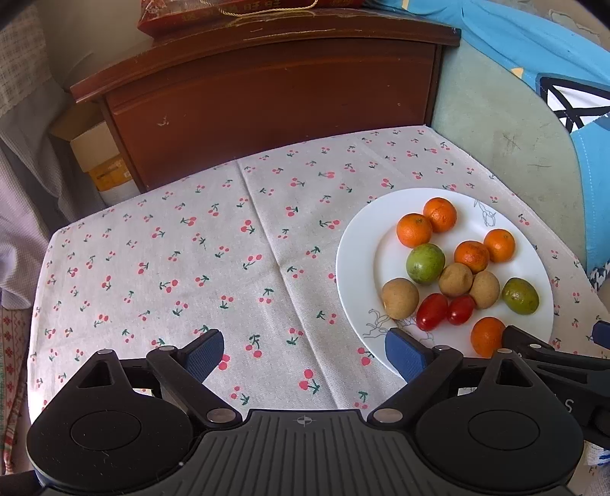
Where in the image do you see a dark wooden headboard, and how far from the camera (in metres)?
(267, 95), 0.293 metres

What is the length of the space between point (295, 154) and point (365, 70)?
0.146m

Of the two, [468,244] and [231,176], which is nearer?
[468,244]

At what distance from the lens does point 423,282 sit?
202 mm

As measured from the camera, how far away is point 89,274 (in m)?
0.241

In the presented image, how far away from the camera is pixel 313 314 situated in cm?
20.8

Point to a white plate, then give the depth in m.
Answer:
(355, 267), 0.218 m

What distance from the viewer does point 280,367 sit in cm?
18.8

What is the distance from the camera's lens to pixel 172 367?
8.1 cm

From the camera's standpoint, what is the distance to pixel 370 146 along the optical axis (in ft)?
1.095

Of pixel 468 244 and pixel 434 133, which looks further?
pixel 434 133

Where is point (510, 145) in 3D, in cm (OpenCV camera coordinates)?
(24.6, -14.2, 25.5)

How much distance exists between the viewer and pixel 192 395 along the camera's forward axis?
0.222 ft

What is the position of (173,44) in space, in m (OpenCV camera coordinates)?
(-0.134, -0.222, 0.201)

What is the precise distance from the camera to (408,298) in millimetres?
183

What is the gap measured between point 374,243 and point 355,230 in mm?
20

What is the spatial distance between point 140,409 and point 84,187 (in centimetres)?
54.9

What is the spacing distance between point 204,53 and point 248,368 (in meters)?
0.299

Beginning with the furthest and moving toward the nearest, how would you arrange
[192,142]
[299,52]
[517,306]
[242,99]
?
[192,142]
[242,99]
[299,52]
[517,306]
